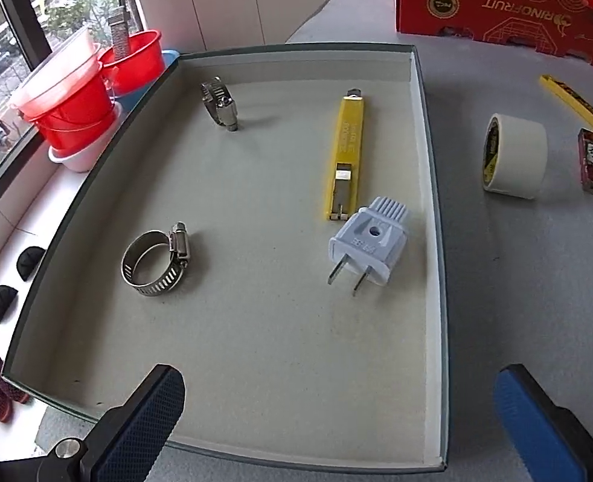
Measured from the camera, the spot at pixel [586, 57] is 30.0 centimeters away.
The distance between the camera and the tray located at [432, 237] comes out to 16.3 centimeters.
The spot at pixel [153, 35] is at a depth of 128.4 centimeters.
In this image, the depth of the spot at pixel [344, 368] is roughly 15.7 centimeters.
